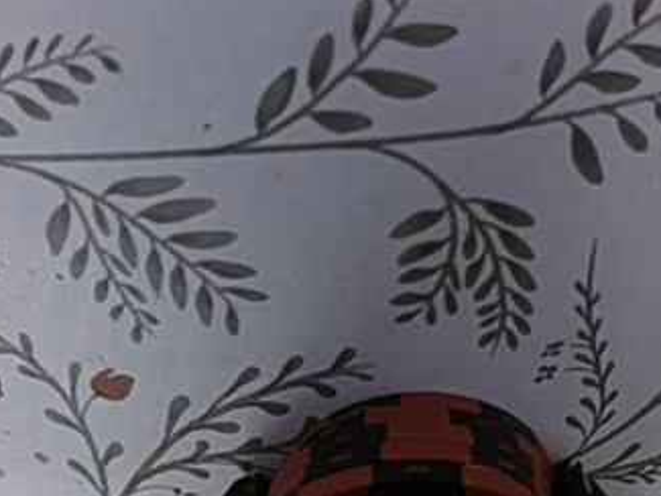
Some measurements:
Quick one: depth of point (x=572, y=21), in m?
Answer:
Roughly 0.067 meters.
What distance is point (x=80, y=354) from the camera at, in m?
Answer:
Somewhere near 0.092 meters.
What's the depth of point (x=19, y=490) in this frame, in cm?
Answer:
Approximately 10.7 centimeters.
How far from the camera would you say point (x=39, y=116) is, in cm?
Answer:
Roughly 7.7 centimeters.
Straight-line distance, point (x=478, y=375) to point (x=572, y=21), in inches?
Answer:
It comes to 1.8 inches.
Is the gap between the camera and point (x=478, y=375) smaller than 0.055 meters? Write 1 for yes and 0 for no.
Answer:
0
